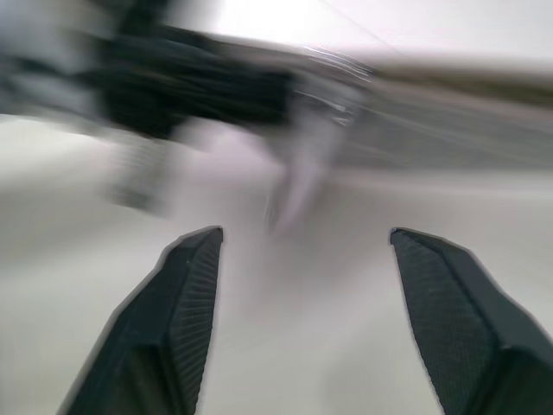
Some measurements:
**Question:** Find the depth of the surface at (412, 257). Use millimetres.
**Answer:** 88

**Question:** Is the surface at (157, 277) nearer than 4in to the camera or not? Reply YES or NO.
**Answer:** YES

